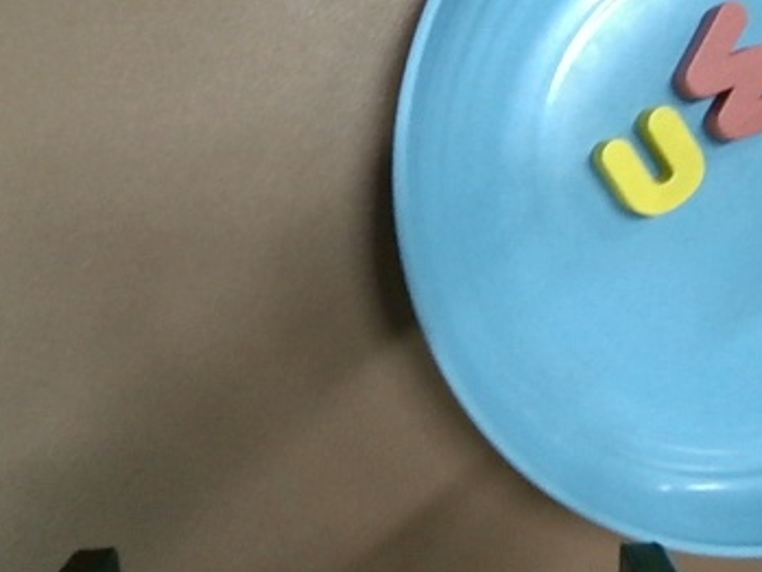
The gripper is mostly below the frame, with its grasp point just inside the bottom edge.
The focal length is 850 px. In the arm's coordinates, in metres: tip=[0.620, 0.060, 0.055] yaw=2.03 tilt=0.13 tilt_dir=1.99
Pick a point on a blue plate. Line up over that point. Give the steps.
Blue plate: pixel (760, 367)
Spot straight below the gripper: (356, 450)
Offset right in the image ≈ 0.111 m
Offset up in the image ≈ 0.017 m
Image right, in the arm's axes = (cos(yaw), sin(yaw)) = (cos(2.03), sin(2.03)) = (-0.443, 0.896)
Image up, in the arm's axes = (-sin(yaw), cos(yaw)) = (-0.896, -0.443)
Move = offset right · image right + offset up · image up = 0.111 · (-0.443, 0.896) + 0.017 · (-0.896, -0.443) = (-0.064, 0.092) m
Goal = tip + move = (0.620, 0.060) + (-0.064, 0.092) = (0.556, 0.152) m
Length of the move = √((-0.064)² + 0.092²) = 0.112 m
Lined up already (within 0.02 m)? 0.112 ≥ 0.02, so no
